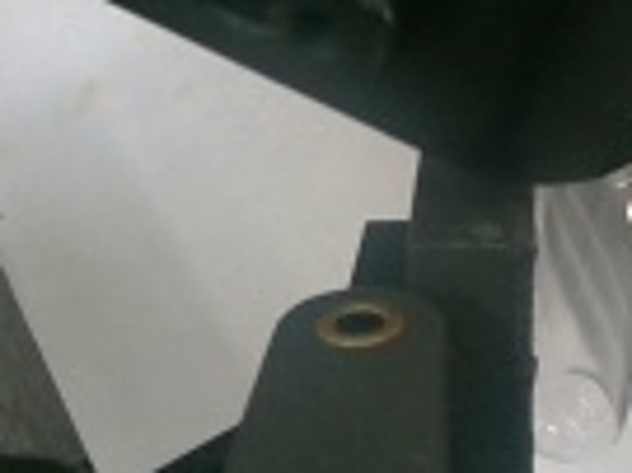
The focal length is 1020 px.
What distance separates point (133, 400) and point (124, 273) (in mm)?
33

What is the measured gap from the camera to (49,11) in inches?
12.26

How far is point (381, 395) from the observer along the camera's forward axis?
6.6 cm

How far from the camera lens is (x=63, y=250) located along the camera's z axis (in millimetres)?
259

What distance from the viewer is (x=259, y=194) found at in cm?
25.1

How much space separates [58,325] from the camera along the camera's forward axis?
248 millimetres

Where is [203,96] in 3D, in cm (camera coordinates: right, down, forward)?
(-2.8, -3.7, 27.5)

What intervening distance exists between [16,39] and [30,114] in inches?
1.24

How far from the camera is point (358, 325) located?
7.4 cm

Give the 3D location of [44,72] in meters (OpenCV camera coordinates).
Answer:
(-0.072, -0.045, 0.297)

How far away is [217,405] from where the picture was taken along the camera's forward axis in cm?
22.3

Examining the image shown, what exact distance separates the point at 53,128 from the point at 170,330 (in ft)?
0.251

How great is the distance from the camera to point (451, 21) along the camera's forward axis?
0.068 meters

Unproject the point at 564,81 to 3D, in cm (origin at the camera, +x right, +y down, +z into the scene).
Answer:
(1.6, -1.0, 6.3)

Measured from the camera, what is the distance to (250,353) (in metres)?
0.227

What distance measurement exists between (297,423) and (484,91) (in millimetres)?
24
